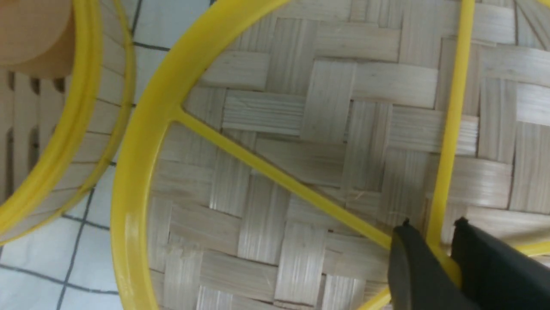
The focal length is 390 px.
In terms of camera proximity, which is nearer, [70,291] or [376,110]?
[376,110]

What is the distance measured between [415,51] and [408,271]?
0.075 metres

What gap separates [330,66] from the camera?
0.139 m

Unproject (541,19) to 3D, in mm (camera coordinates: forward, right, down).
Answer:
(129, 89, -46)

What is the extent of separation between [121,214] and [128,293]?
0.030m

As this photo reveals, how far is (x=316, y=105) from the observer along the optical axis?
13.9cm

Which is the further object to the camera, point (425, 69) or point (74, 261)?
point (74, 261)

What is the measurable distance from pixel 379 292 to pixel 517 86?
0.272ft

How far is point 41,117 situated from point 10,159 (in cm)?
3.4

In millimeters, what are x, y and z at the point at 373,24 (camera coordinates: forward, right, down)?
(138, 34, -47)

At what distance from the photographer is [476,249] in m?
0.106

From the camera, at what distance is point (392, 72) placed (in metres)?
0.134

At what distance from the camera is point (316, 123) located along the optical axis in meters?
0.139

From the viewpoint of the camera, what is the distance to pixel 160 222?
15.1 centimetres

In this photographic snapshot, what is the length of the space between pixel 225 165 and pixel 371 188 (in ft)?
0.177

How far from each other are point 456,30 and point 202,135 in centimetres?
9.7

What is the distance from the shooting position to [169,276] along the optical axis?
150 mm

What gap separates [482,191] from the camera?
0.423 ft

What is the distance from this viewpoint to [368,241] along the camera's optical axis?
13.5cm

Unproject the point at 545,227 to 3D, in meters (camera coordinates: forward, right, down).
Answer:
(0.125, 0.087, 0.022)
